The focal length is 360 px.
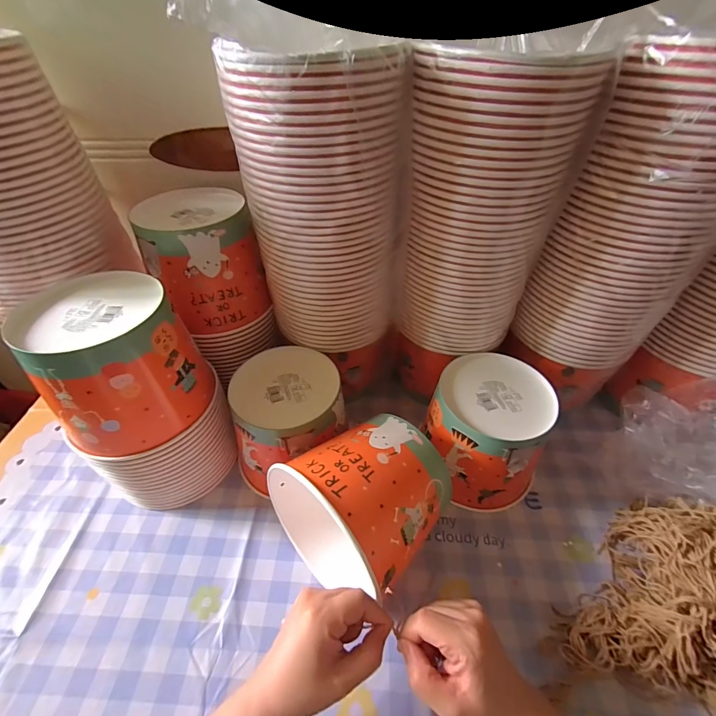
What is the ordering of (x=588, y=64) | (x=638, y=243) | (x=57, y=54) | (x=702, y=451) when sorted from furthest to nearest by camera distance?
(x=57, y=54) > (x=702, y=451) > (x=638, y=243) > (x=588, y=64)

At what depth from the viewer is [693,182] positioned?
0.292 m

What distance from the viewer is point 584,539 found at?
0.429 m

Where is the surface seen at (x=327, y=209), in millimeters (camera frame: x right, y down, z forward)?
(-29, -140, 340)

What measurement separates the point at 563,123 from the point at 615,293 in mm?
179

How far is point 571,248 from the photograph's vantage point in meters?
0.375

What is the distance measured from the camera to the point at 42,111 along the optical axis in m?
0.360

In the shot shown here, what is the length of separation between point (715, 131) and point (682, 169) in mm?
30

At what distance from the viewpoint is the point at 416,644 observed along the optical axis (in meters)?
0.267

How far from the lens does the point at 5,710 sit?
1.061 feet

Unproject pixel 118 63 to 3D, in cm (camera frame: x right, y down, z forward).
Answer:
(-36.3, -44.7, 54.6)

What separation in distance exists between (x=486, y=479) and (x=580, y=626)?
158 millimetres

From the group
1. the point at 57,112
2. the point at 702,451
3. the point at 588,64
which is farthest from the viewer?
the point at 702,451

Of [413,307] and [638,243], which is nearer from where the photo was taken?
[638,243]

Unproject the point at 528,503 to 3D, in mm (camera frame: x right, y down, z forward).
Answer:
(220, 187, 464)

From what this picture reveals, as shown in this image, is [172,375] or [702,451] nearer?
[172,375]

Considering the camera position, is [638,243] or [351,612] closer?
[351,612]

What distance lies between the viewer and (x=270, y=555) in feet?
1.367

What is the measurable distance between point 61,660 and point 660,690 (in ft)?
1.840

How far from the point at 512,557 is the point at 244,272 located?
1.530 ft

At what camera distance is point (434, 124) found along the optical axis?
0.309 m

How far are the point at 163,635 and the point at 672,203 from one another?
62.2cm

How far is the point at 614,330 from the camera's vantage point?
0.396 m
